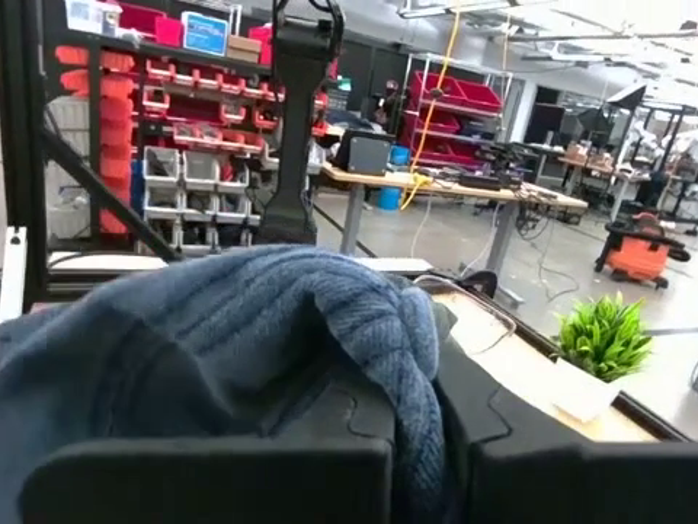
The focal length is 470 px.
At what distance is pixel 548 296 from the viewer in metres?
3.344

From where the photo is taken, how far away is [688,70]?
4.813m

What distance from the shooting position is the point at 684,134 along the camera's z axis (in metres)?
4.996

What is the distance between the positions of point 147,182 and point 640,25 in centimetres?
510.9

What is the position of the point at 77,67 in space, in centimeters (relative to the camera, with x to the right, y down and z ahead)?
(-131.0, -93.9, 224.7)

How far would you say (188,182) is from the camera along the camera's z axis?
7.045 ft

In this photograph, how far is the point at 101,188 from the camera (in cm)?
60.8

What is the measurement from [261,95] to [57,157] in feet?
5.569

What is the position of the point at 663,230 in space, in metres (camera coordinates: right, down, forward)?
(2.584, -0.256, 3.783)

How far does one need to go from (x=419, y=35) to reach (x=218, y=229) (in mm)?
3840

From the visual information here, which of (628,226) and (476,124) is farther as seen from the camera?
(476,124)

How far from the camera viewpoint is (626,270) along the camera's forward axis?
3.886 metres

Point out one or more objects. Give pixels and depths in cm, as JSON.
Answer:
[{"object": "hat", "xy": [234, 350], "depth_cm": 9.5}]

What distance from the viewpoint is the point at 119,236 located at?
2.434 meters

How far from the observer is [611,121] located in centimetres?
515.8

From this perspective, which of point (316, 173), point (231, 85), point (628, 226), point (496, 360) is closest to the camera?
point (496, 360)

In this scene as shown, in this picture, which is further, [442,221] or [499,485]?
[442,221]

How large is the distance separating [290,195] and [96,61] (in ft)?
6.693
